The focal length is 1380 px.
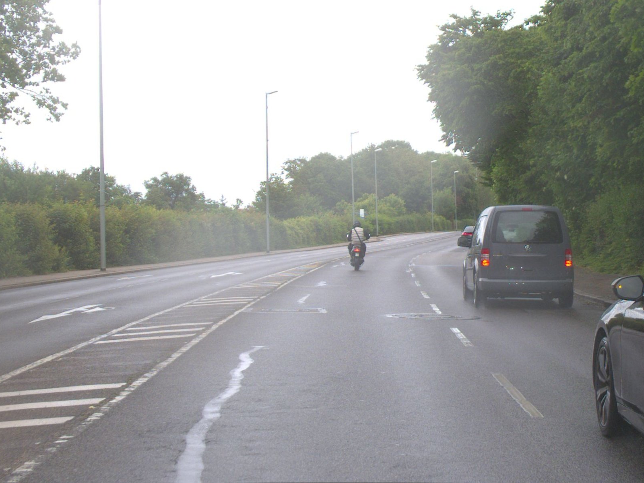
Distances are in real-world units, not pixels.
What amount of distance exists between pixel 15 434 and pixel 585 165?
36.7 m

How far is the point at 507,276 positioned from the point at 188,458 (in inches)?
619

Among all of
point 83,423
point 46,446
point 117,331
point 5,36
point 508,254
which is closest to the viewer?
point 46,446

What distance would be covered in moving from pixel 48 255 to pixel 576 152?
17.9m

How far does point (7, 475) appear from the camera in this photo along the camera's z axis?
304 inches

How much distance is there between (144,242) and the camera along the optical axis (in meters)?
60.2

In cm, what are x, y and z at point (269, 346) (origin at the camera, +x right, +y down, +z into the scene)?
(-58, 116, 1524)

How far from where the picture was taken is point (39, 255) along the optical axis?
46307mm

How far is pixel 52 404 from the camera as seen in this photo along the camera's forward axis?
34.1 ft

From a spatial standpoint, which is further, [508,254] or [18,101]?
[18,101]

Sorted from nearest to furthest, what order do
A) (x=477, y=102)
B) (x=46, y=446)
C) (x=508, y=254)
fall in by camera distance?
(x=46, y=446) < (x=508, y=254) < (x=477, y=102)

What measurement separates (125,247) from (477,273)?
3278 cm

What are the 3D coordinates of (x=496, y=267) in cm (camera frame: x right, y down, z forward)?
(300, 44, 2359)

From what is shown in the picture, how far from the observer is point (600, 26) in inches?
1208

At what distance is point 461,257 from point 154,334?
8.36 m

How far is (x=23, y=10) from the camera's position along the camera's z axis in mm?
36798

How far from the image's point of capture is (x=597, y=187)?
4507 cm

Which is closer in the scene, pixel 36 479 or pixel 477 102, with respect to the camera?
pixel 36 479

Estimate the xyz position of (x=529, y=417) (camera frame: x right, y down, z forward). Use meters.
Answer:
(1.49, 1.26, 9.94)

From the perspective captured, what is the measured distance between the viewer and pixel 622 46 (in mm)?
27367

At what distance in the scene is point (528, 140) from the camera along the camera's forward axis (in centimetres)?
5332

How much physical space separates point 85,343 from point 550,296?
1252 centimetres
